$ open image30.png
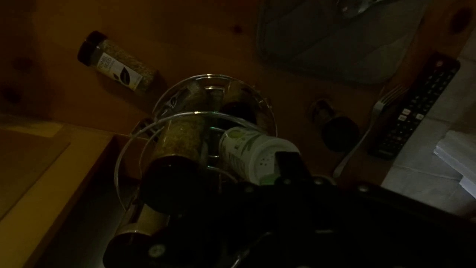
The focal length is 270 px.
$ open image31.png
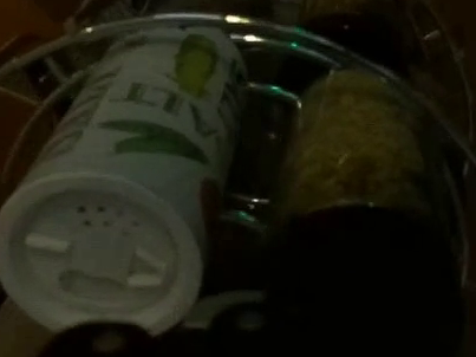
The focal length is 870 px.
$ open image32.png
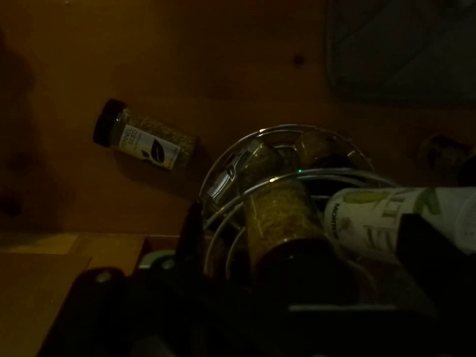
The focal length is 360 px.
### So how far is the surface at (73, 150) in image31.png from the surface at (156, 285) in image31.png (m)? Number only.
0.032

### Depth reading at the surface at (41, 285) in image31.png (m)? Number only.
0.183

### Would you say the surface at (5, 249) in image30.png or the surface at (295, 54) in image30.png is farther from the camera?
surface at (295, 54) in image30.png

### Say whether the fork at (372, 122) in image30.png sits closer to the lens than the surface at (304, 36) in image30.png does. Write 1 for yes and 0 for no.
0

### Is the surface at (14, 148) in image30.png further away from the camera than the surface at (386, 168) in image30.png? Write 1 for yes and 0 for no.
0

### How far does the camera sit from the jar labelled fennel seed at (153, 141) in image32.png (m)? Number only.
0.326

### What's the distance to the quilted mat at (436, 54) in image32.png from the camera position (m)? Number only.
0.338

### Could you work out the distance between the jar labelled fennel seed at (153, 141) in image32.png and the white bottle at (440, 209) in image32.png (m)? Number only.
0.244

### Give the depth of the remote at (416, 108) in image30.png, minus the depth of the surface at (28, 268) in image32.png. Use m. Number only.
0.054

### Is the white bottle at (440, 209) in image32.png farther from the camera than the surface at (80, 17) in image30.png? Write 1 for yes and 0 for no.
0

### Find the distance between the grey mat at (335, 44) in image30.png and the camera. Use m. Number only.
0.368

